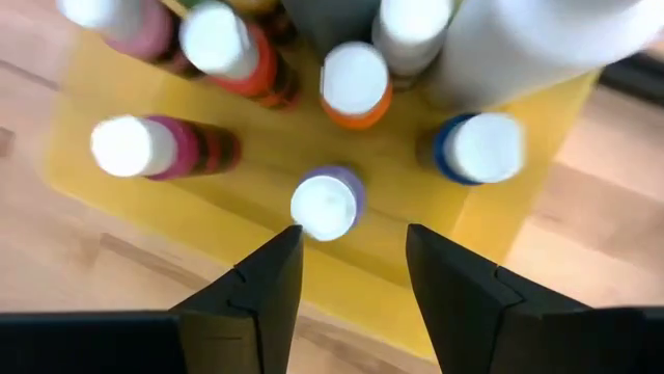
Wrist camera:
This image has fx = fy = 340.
- nearer the camera, the point at (486, 282) or the point at (62, 172): The point at (486, 282).
- depth reading for the point at (119, 242): 263mm.
- closer: the point at (315, 314) or the point at (279, 324): The point at (279, 324).
- the point at (332, 342) depth (from camera): 247mm.
